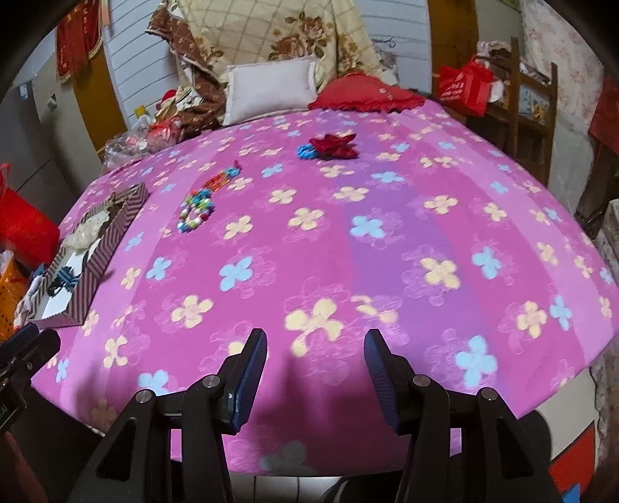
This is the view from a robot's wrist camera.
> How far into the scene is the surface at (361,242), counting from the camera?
About 234 millimetres.
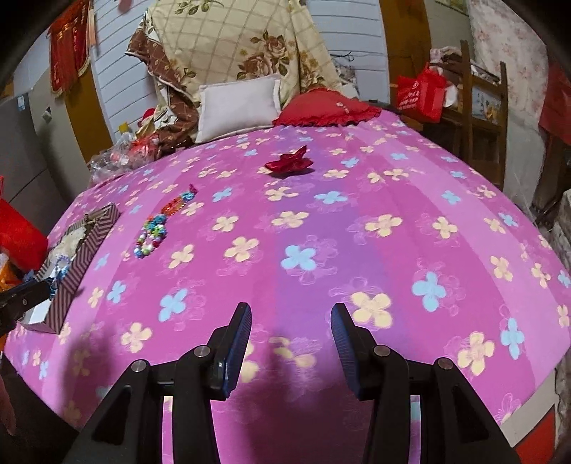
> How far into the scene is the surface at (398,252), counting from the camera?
About 212 millimetres.
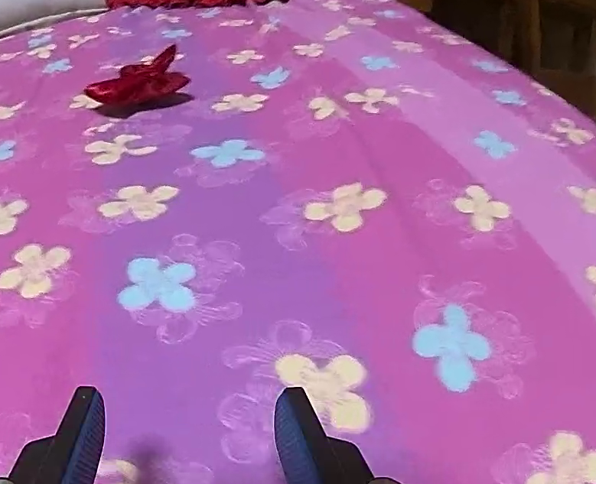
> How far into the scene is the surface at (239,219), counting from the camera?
About 250 millimetres.
